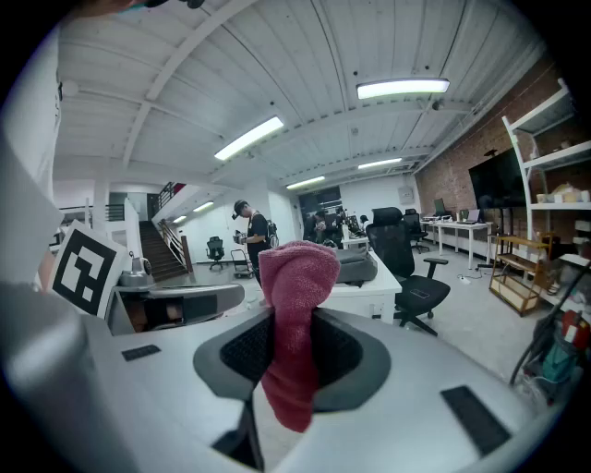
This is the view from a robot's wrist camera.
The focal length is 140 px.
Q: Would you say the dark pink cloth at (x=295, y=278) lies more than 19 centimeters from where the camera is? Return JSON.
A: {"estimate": false}
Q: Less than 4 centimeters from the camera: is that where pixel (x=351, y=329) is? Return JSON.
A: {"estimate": false}
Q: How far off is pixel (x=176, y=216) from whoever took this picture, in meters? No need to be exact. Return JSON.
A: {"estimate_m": 4.91}
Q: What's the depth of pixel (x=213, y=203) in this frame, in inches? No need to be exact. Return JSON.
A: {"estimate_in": 187}
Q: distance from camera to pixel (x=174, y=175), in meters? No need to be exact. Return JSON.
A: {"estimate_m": 2.35}
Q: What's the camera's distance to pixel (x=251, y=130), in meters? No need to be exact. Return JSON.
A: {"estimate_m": 1.51}
